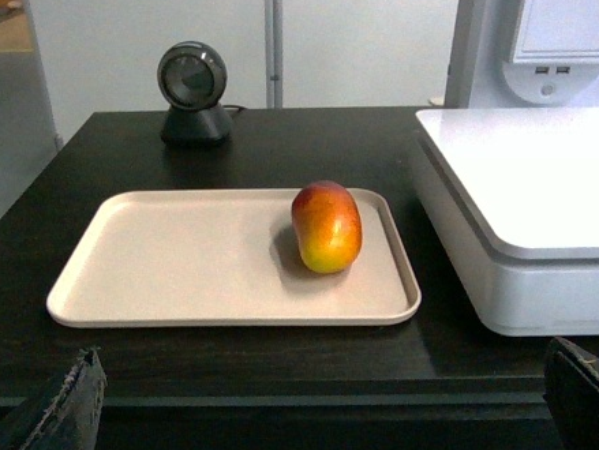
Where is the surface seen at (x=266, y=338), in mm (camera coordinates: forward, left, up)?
(414, 25, -86)

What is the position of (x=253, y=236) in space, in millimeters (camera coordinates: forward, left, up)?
(536, 46, -11)

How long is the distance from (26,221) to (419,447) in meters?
0.45

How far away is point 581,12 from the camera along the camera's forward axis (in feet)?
1.96

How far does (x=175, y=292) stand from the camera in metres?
0.46

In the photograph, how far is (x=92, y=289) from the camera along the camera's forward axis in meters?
0.46

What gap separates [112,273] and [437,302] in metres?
0.28

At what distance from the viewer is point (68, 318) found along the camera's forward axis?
0.42 metres

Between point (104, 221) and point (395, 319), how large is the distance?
314mm

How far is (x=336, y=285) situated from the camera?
0.47 metres

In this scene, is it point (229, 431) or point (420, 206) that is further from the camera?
point (420, 206)

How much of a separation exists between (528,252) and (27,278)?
0.41 m

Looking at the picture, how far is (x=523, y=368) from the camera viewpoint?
1.270ft

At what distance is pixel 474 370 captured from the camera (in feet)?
1.27

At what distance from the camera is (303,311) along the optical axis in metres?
0.44

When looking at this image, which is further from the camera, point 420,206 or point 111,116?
point 111,116

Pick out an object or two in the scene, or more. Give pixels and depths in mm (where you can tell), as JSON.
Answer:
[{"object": "beige tray", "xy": [178, 265], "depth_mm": 493}, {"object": "dark red mango", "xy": [325, 225], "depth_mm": 461}, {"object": "white scale", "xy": [560, 188]}, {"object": "black barcode scanner", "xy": [193, 96], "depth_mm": 722}]

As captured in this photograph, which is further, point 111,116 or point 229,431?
point 111,116
